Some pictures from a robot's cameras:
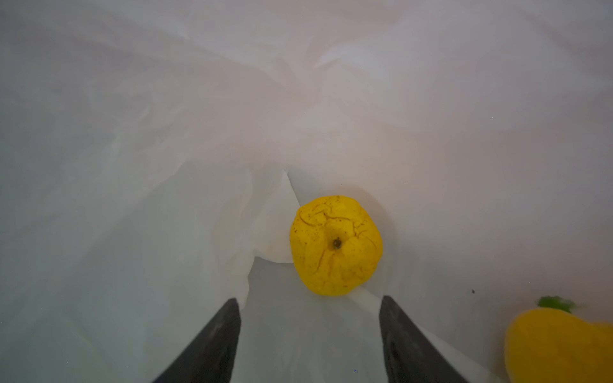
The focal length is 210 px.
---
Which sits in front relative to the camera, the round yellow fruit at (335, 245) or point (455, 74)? The round yellow fruit at (335, 245).
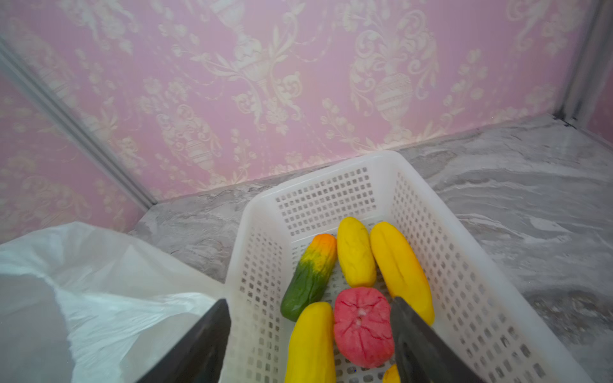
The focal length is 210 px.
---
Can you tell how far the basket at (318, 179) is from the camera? 37.3 centimeters.
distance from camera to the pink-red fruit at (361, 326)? 21.2 centimeters.
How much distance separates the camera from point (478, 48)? 40.7 centimeters.
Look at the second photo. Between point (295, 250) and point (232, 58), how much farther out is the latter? 7.7 centimeters.
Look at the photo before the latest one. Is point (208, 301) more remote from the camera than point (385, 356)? Yes.
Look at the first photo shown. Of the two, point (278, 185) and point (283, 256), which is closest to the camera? Point (283, 256).
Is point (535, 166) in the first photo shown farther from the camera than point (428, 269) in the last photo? No.
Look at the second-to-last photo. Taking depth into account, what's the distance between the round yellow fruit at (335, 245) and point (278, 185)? 11.1 centimeters.
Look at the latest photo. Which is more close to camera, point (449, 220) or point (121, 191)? Point (449, 220).
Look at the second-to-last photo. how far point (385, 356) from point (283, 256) 13.5 centimeters.
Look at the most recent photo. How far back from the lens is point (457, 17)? 38.4 centimeters.
